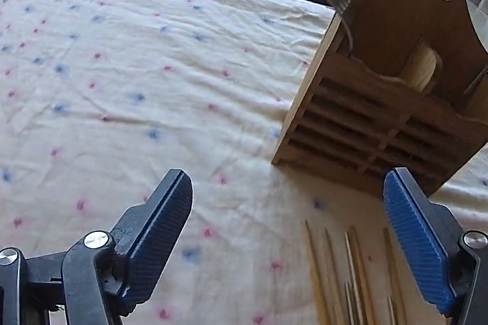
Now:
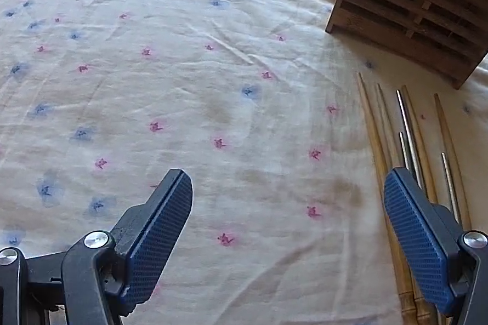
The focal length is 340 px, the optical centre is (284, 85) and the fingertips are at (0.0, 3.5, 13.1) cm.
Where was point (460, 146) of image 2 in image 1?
[407, 283]
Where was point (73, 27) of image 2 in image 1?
[4, 164]
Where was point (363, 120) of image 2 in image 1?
[308, 274]
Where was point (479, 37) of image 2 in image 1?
[437, 172]
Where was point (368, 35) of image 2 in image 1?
[317, 169]
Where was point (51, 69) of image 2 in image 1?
out of view
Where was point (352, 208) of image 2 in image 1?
out of view
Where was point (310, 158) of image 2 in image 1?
[253, 324]
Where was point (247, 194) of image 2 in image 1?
out of view
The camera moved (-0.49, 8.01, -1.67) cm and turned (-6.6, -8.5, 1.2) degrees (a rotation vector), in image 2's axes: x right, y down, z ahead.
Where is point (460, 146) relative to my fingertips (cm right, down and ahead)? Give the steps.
In image 1: (407, 283)
Lens distortion: too large to triangulate
Depth ~ 23.8 cm
Right of the camera ~ 13.9 cm
Down from the camera ~ 4.8 cm
Offset = (right, down, depth) - fingertips = (13.9, 4.8, 23.8) - (0.0, 3.5, 13.1) = (13.9, 1.3, 10.7) cm
Between the fingers? no
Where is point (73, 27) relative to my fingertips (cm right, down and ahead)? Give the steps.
In image 1: (4, 164)
Lens distortion: too large to triangulate
Depth ~ 21.8 cm
Right of the camera ~ -15.9 cm
Down from the camera ~ -4.4 cm
Offset = (right, down, depth) - fingertips = (-15.9, -4.4, 21.8) - (0.0, 3.5, 13.1) = (-15.9, -7.9, 8.7) cm
Between the fingers? no
